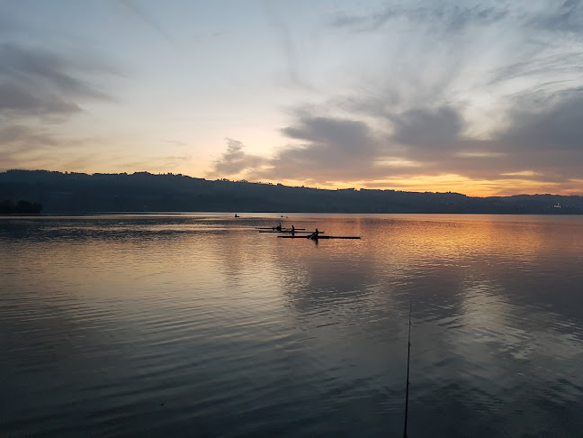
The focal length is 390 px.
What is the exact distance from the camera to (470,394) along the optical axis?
12.9m

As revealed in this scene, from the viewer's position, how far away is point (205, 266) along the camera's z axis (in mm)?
41438

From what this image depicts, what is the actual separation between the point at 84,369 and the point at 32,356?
9.61ft

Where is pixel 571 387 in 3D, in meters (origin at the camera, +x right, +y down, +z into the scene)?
(9.91, 5.93, 13.62)

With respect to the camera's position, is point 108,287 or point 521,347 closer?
point 521,347

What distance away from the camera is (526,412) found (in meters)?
11.9

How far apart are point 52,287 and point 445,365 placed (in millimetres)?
27842

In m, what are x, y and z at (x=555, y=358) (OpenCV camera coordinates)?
(11.22, 5.91, 16.38)

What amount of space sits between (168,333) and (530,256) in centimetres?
5589

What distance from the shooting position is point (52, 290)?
28.1m

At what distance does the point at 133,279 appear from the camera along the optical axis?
32.7 meters

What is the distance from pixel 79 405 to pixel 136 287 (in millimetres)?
18577

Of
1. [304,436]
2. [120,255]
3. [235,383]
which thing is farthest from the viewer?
[120,255]

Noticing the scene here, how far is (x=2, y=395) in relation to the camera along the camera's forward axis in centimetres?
1208

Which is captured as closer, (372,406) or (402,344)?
(372,406)

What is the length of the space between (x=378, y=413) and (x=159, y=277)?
1062 inches

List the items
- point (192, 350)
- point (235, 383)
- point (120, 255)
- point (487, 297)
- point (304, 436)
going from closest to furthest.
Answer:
point (304, 436) < point (235, 383) < point (192, 350) < point (487, 297) < point (120, 255)

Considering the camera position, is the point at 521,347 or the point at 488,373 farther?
the point at 521,347

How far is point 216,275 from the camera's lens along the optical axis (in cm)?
3600

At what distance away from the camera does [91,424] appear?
10594mm

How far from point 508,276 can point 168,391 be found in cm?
3698

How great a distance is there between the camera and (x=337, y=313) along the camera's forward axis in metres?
23.2

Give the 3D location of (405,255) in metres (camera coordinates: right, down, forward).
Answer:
(16.35, 5.23, 55.34)
